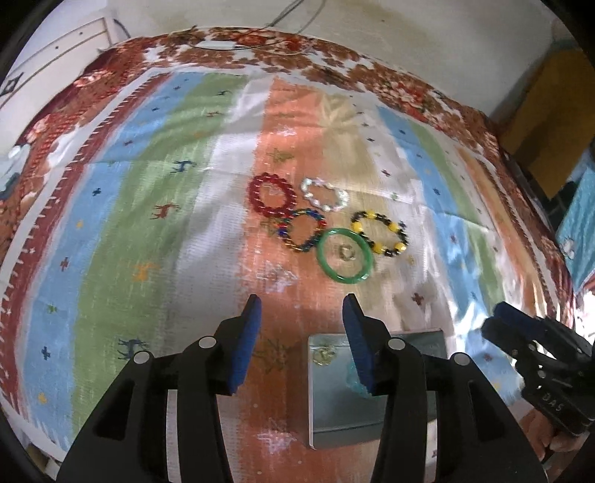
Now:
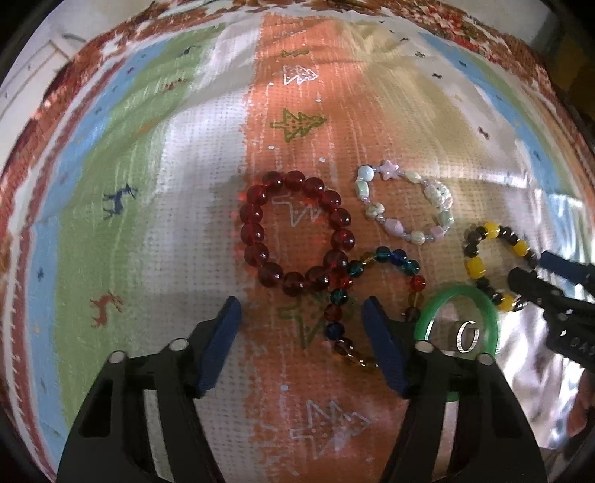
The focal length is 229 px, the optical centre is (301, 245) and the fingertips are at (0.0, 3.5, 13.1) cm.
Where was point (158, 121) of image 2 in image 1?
[208, 134]
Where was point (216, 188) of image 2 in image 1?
[238, 174]
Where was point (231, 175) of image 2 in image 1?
[246, 170]
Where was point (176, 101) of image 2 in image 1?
[216, 125]
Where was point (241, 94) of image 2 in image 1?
[256, 134]
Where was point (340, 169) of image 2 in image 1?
[295, 178]
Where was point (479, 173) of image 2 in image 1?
[370, 190]
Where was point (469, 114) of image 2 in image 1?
[380, 162]
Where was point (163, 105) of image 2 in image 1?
[208, 125]
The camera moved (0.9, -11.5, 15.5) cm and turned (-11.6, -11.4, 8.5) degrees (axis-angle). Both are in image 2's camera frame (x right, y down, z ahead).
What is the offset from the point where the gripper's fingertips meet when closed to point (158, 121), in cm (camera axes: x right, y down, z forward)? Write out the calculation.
Match in image 1: (208, 134)
Lens distortion: too large to triangulate
Depth by eye ≈ 15.9 cm
Right of the camera ≈ -13.3 cm
Down from the camera ≈ -11.6 cm
From the fingertips = (right, down, depth) - fingertips = (-13.3, -11.6, 15.9) - (0.0, 3.5, 13.1) = (-13.3, -15.1, 2.8) cm
Would the fingertips close on that exact spot? no
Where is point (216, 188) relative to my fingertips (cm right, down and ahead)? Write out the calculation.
Match in image 1: (238, 174)
Lens distortion: too large to triangulate
Depth by eye ≈ 13.7 cm
Right of the camera ≈ -5.5 cm
Down from the camera ≈ -3.6 cm
From the fingertips = (right, down, depth) - fingertips = (-5.5, -3.6, 13.7) - (0.0, 3.5, 13.1) = (-5.5, -7.1, 0.6) cm
Would the fingertips close on that exact spot? no
